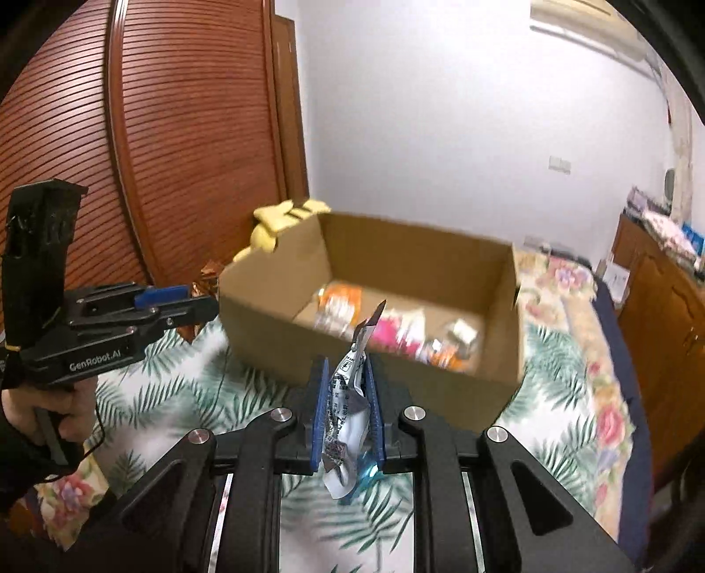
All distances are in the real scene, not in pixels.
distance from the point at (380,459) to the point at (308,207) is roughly 1.18 m
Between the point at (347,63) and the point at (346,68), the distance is 0.05 m.
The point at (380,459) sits 0.07 m from the camera.
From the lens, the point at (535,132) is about 1.22 m away.
